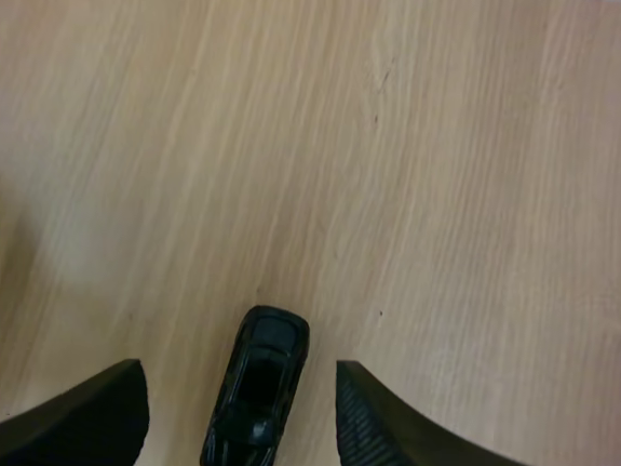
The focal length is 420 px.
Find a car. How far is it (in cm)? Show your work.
Position in the image: (256, 396)
Endpoints: (221, 386), (289, 407)
Apparent span = sqrt((289 - 221)**2 + (407 - 386)**2) = 71 px
True span ~ 2.7 cm
Depth = focal length * true span / apparent span = 420 * 2.7 / 71 = 16.0 cm
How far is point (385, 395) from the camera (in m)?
0.099
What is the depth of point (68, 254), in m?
0.176
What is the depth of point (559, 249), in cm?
18.8
